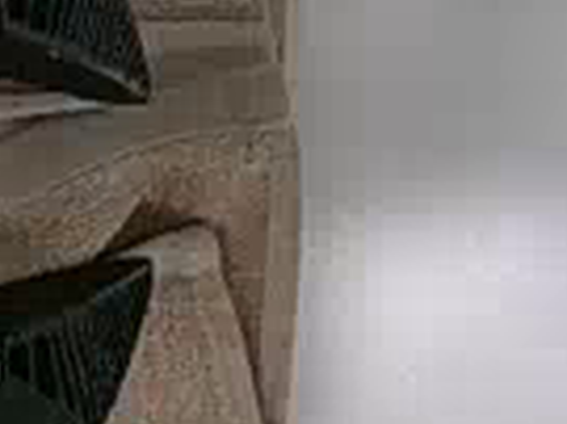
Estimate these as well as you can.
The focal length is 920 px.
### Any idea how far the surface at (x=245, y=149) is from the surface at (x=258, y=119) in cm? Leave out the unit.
0.9

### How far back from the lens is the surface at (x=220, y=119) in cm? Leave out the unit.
23.7

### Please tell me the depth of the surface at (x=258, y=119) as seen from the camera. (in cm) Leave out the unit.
23.7

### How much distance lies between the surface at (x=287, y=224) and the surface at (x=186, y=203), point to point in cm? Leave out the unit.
2.8

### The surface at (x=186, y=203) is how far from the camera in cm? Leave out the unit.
25.0

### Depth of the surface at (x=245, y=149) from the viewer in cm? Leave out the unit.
24.0

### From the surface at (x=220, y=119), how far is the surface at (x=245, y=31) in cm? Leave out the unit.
2.5

